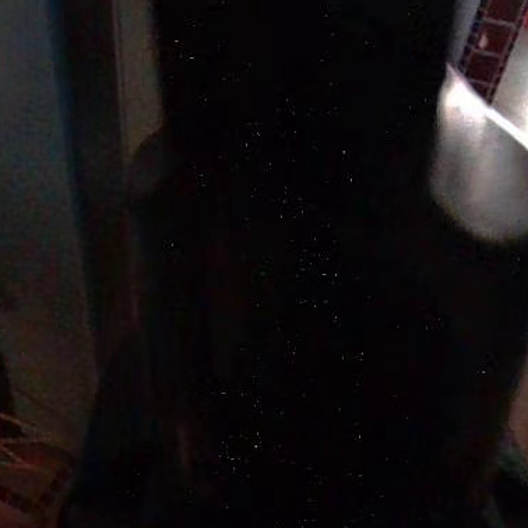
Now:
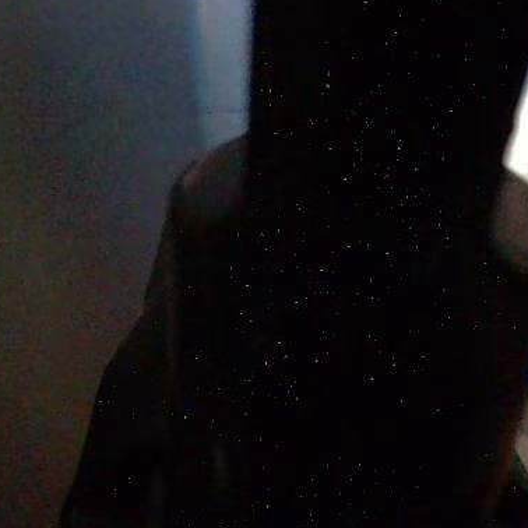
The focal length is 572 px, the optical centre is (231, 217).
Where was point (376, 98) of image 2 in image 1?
on the gripper
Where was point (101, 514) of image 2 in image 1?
on the gripper
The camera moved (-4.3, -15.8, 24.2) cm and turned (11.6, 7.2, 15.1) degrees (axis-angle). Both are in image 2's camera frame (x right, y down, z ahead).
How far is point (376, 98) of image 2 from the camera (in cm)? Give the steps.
In image 1: it moves with the camera, so can't triangulate
Depth ≈ 5.6 cm
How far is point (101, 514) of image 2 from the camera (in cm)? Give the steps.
In image 1: it moves with the camera, so can't triangulate
Depth ≈ 6.1 cm
